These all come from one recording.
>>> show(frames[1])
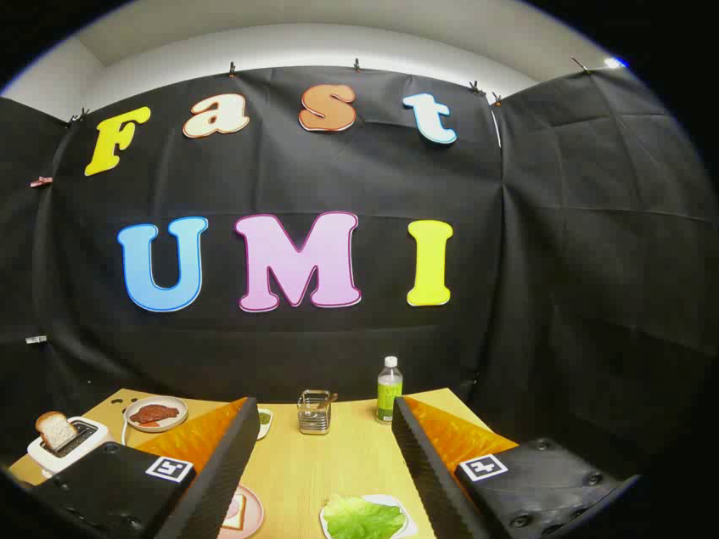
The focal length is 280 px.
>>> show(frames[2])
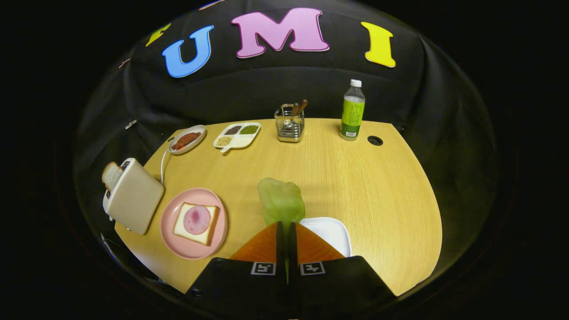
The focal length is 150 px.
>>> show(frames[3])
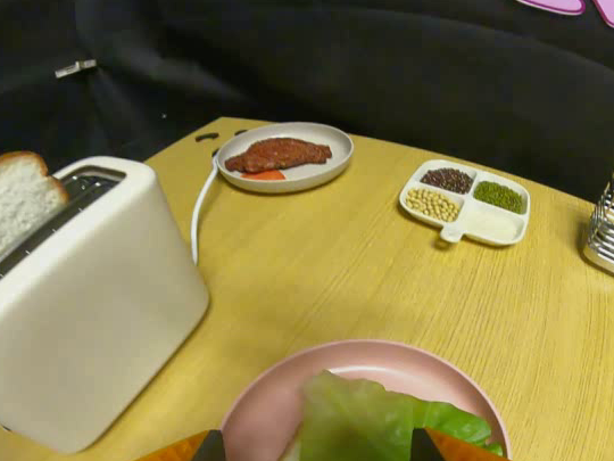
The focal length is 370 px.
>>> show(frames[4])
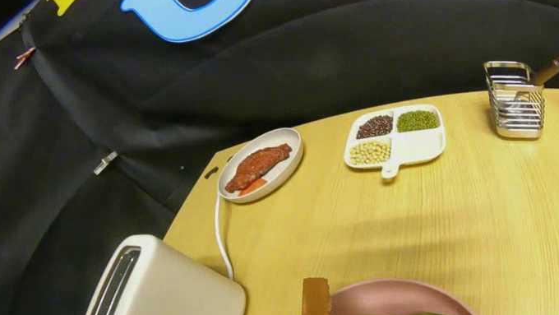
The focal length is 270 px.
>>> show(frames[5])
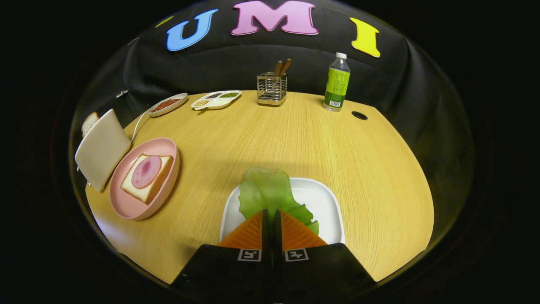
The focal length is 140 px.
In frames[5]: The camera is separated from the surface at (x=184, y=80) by 52 cm.
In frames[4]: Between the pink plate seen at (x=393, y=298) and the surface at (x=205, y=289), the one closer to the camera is the pink plate seen at (x=393, y=298).
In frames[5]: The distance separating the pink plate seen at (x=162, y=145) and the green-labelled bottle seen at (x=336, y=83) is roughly 46 cm.
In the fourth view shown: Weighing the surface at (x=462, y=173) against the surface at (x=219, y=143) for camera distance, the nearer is the surface at (x=462, y=173).
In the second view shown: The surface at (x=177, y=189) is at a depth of 35 cm.
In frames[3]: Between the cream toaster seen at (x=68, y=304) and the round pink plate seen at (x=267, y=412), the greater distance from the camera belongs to the round pink plate.
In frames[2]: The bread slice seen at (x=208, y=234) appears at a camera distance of 23 cm.
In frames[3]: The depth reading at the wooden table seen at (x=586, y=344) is 27 cm.
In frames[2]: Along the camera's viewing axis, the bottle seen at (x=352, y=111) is 35 cm out.
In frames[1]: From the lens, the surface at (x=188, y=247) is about 73 cm away.
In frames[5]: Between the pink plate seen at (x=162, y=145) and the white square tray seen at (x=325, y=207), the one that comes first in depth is the white square tray.
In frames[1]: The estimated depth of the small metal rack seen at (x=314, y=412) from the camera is 57 cm.
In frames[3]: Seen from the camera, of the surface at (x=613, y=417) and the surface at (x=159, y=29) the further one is the surface at (x=159, y=29).
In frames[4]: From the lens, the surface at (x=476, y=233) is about 21 cm away.
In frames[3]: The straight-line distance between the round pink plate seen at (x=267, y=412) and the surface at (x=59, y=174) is 28 cm.
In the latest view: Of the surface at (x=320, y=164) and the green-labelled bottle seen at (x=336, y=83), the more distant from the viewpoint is the green-labelled bottle seen at (x=336, y=83).
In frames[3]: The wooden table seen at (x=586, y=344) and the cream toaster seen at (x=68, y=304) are 43 cm apart.
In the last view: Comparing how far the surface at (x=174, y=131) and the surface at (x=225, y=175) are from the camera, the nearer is the surface at (x=225, y=175).
